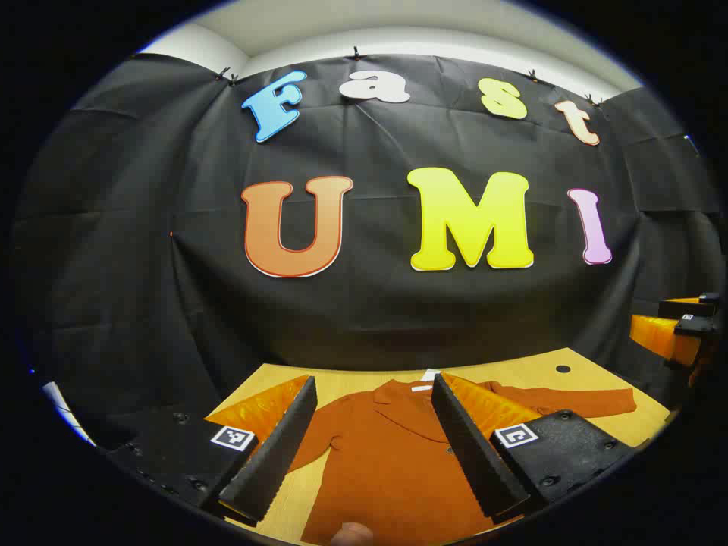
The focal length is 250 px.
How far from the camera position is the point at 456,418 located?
0.292 ft

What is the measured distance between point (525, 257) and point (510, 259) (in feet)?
0.18

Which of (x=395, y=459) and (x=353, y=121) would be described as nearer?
(x=395, y=459)

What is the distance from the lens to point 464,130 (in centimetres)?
57.3

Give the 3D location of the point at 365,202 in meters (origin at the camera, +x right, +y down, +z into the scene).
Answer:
(0.001, -0.202, 0.591)

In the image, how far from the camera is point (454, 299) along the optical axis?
0.57 meters

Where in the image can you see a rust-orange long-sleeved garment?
(387, 462)

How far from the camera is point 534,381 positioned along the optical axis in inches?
18.88

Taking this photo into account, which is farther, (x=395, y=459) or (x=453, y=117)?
(x=453, y=117)

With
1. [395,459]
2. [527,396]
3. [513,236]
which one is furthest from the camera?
[513,236]

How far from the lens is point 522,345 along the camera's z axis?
58.6cm

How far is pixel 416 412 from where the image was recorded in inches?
17.41

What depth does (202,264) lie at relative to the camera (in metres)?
0.61

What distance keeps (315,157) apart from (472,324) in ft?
2.21

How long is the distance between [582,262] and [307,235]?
0.85 m

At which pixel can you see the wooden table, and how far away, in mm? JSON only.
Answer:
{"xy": [538, 365], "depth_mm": 557}

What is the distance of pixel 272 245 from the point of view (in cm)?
59.8

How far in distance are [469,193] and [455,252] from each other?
0.19 meters

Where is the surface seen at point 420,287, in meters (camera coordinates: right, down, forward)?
(0.137, 0.041, 0.575)
